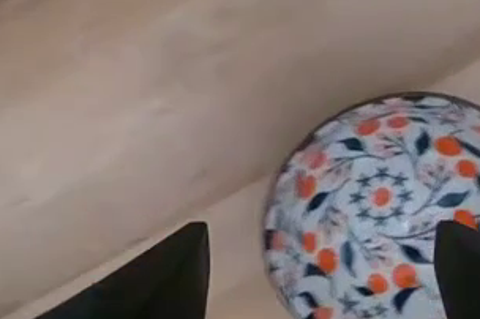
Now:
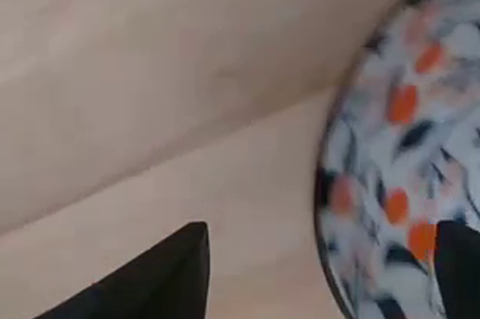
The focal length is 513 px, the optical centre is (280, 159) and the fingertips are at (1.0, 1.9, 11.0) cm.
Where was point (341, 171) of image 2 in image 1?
[275, 228]
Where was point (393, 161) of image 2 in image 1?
[305, 218]
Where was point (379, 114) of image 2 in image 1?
[294, 195]
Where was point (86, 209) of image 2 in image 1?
[112, 265]
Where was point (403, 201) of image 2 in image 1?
[313, 239]
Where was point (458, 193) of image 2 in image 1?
[345, 231]
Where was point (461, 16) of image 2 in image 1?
[332, 139]
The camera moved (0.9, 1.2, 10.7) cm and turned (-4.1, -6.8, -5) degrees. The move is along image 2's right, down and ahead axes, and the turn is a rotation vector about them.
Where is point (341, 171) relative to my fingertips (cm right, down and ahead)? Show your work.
Same point in image 1: (275, 228)
Lens distortion: small
Without the rotation = (275, 228) rotated by (4.1, 6.8, 5) degrees = (331, 193)
Shift in y = 193 - 171 = 22 px
Pixels from centre = 193 - 159 = 34 px
Depth = (focal length * move down - pixels from centre * move ahead) / shift = (513 * 1.2 - 34 * 10.7) / 22 = (615.6 - 363.8) / 22 = 251.8 / 22 = 11.4 cm
Right of the camera = (x - centre x) * depth / focal length = (341 - 280) * 11.4 / 513 = 1.4 cm
Down from the camera = (y - centre y) * depth / focal length = (171 - 159) * 11.4 / 513 = 0.3 cm
From the fingertips = (right, down, depth) - fingertips = (1.4, 0.3, 11.4) - (1.0, 1.9, 11.0) = (0.4, -1.6, 0.4) cm
Between the fingers? maybe
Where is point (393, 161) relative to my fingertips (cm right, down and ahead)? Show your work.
Same point in image 1: (305, 218)
Lens distortion: small
Without the rotation = (305, 218) rotated by (4.1, 6.8, 5) degrees = (363, 186)
Shift in x = 363 - 393 = -30 px
Pixels from centre = 363 - 280 = 83 px
Depth = (focal length * move right - pixels from centre * move ahead) / shift = (513 * 0.9 - 83 * 10.7) / (-30) = (461.7 - 888.1) / (-30) = -426.4 / (-30) = 14.2 cm
Right of the camera = (x - centre x) * depth / focal length = (393 - 280) * 14.2 / 513 = 3.1 cm
Down from the camera = (y - centre y) * depth / focal length = (161 - 159) * 14.2 / 513 = 0.1 cm
From the fingertips = (right, down, depth) - fingertips = (3.1, 0.1, 14.2) - (1.0, 1.9, 11.0) = (2.1, -1.8, 3.2) cm
Between the fingers? no
